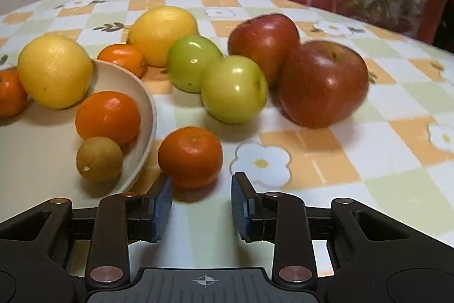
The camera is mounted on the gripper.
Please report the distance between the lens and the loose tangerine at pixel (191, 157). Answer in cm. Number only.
14.9
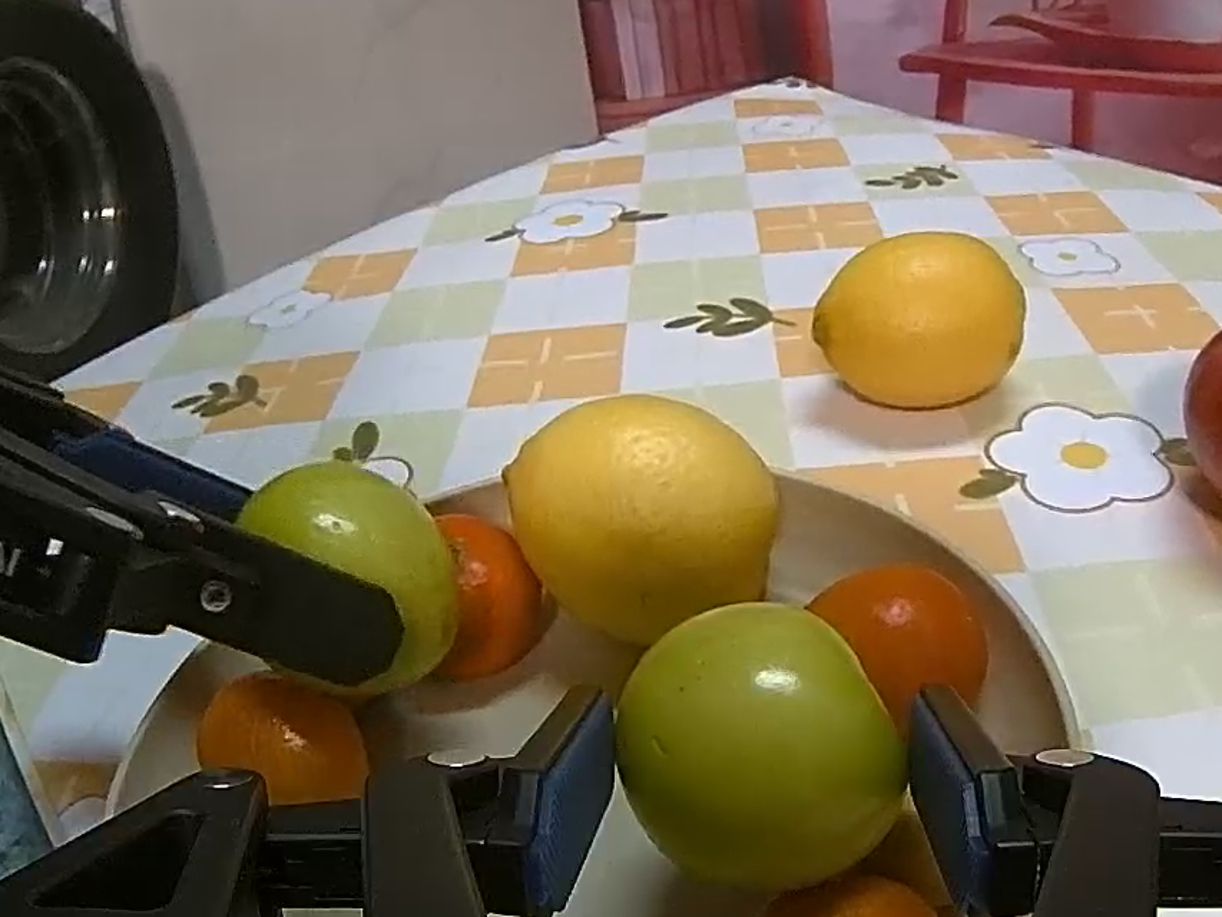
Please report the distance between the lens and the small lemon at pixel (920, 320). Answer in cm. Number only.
30.9
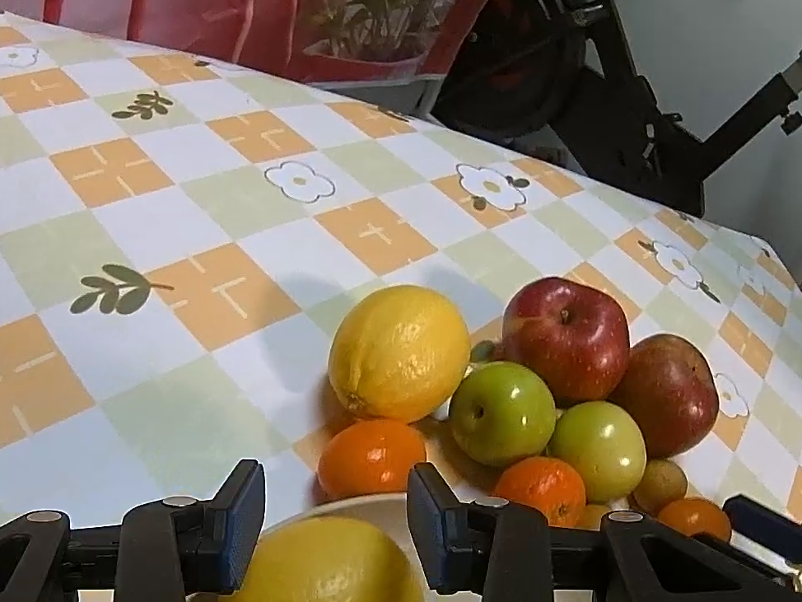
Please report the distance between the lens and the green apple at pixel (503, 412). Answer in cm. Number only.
24.3
